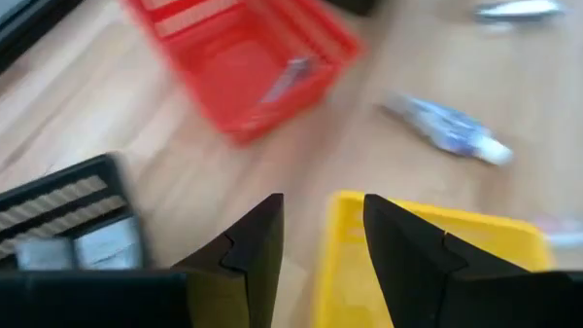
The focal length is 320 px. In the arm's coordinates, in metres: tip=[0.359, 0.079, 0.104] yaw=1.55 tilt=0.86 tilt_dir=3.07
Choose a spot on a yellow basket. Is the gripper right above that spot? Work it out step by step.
Yellow basket: pixel (351, 307)
Going straight down, the gripper lands at: (305, 266)
Gap right in the image: about 0.028 m
Gap up in the image: about -0.024 m
Image right, in the arm's axes = (cos(yaw), sin(yaw)) = (cos(1.55), sin(1.55)) = (0.021, 1.000)
Image up, in the arm's axes = (-sin(yaw), cos(yaw)) = (-1.000, 0.021)
Move = gap right * image right + gap up * image up = 0.028 * (0.021, 1.000) + (-0.024) * (-1.000, 0.021) = (0.025, 0.027) m
Target = tip + move = (0.359, 0.079) + (0.025, 0.027) = (0.384, 0.106) m
Length of the move = sqrt(0.025^2 + 0.027^2) = 0.037 m
Lined up (within 0.02 m)? 0.037 >= 0.02, so no
